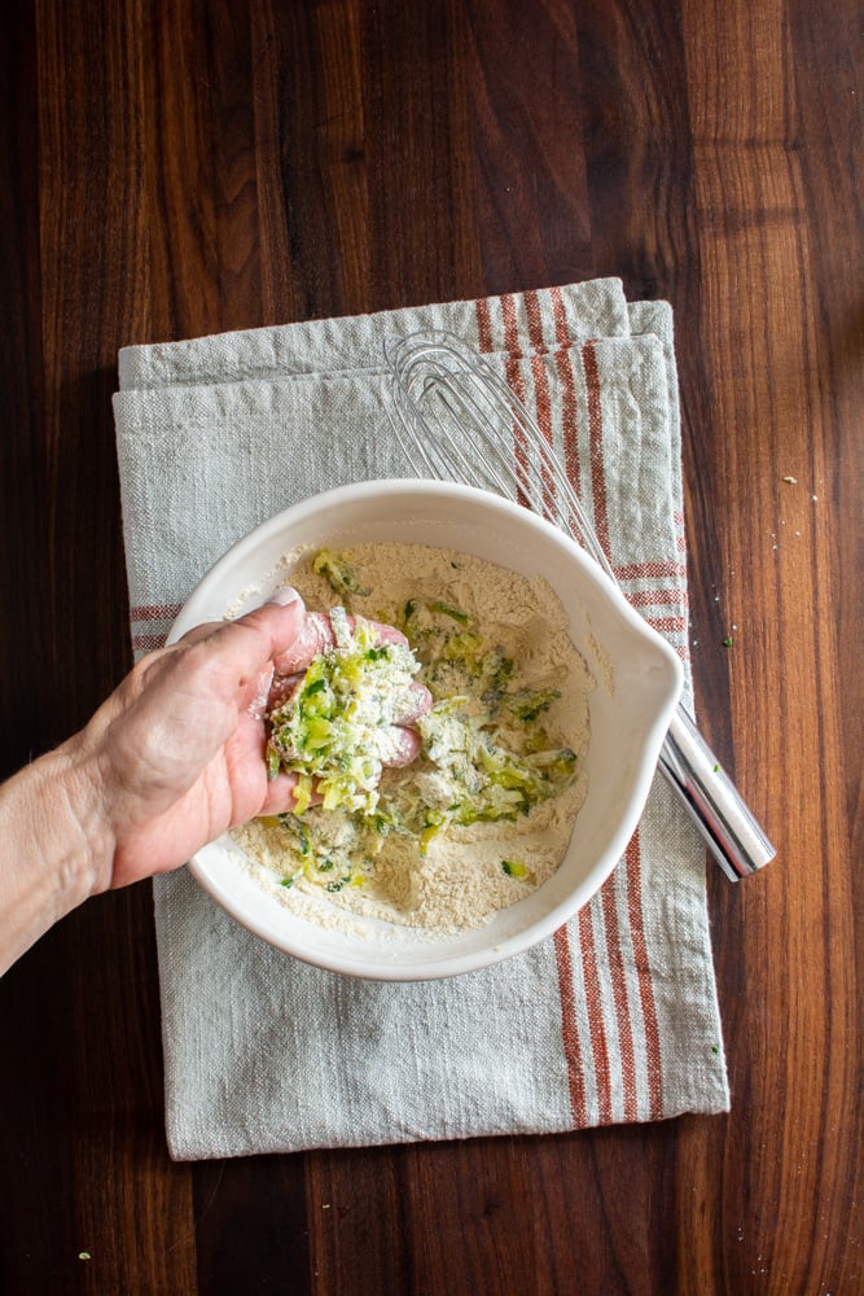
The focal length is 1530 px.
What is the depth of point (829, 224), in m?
0.84
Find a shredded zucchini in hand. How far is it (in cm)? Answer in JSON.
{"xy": [345, 717], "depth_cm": 72.0}
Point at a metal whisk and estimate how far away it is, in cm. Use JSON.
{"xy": [530, 474], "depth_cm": 81.2}
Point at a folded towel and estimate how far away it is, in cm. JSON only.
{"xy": [529, 1005], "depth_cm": 80.8}
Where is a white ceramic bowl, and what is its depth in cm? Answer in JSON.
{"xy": [609, 721], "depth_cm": 73.7}
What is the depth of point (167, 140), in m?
0.85
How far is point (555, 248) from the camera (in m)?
0.84
